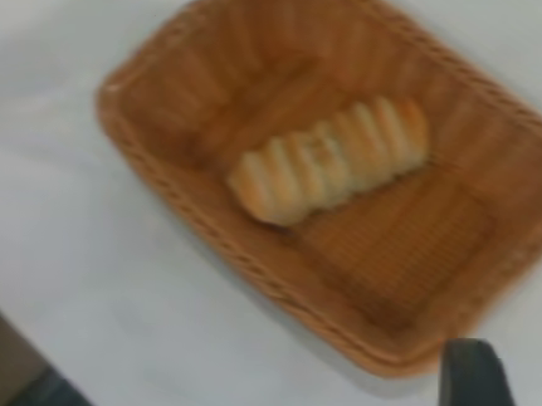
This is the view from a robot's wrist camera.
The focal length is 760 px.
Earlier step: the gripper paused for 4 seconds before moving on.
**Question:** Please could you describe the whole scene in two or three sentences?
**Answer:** A brown woven basket sits at an angle on a whitish surface, with a single ridged, golden-brown bread or pastry inside it. A dark object, likely a gripper finger, pokes in at the lower right, and a dark area shows in the lower left corner. The image is rather blurry.

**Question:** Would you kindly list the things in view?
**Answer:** Bread or pastry, woven basket, white surface, dark gripper tip

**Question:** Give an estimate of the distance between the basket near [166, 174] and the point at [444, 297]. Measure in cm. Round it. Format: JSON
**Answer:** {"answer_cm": 20}

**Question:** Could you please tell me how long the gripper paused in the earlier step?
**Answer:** 4 seconds

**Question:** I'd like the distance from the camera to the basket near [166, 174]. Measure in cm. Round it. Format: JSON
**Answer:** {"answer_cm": 50}

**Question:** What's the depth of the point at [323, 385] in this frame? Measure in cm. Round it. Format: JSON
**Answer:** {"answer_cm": 53}

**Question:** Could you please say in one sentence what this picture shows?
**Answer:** A ridged, golden-brown piece of bread or pastry lies in a brown woven basket on a white surface.

